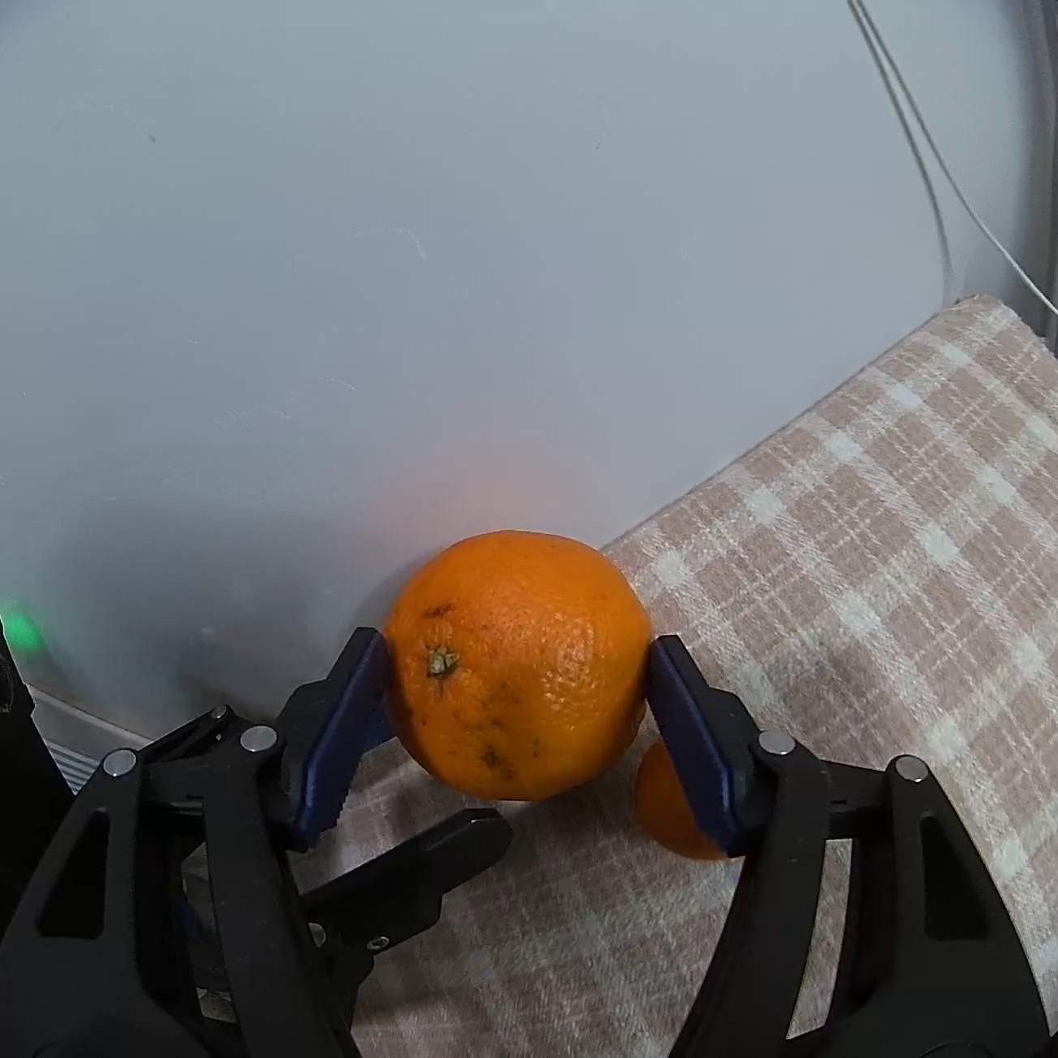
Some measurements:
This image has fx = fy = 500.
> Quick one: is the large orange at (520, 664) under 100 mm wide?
Yep.
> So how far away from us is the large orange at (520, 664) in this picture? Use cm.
9.8 cm.
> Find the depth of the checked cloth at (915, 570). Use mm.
113 mm.
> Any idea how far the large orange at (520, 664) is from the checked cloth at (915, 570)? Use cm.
12.0 cm.
